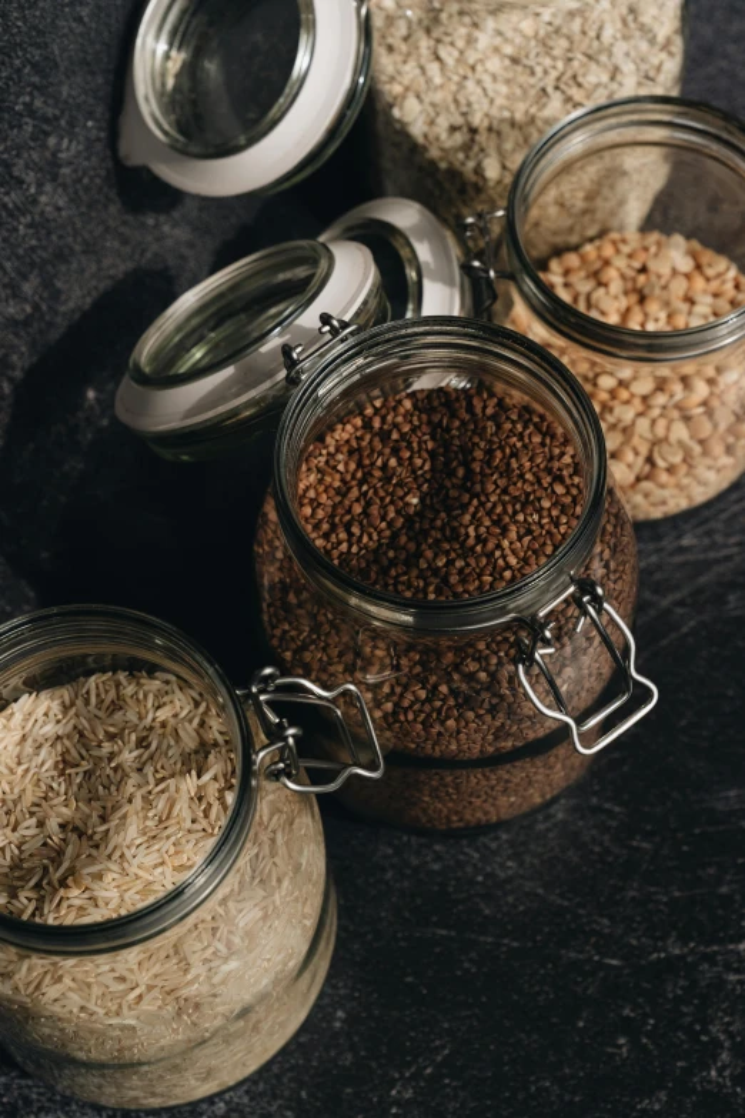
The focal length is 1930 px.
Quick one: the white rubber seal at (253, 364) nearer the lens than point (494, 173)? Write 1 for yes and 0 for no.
1

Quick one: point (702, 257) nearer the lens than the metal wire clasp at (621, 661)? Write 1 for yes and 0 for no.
0

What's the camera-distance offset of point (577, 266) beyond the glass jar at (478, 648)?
6.0 inches

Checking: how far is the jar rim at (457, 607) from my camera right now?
21.0 inches

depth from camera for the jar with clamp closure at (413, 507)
22.8 inches

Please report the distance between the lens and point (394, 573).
22.3 inches

